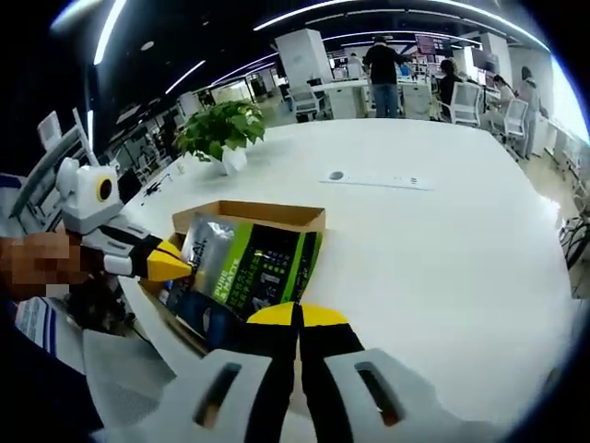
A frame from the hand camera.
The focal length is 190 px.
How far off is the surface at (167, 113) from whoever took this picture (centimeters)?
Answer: That's 469.6 centimeters.
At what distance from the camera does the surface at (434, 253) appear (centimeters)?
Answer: Roughly 27.0 centimeters from the viewpoint.
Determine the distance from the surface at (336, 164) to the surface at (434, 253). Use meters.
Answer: Approximately 0.396 meters.
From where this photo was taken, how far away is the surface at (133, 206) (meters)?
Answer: The camera is 1.047 meters from the surface at (133, 206).
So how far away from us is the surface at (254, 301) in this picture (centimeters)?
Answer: About 13.9 centimeters from the camera.
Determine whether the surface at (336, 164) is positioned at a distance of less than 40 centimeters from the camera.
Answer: no
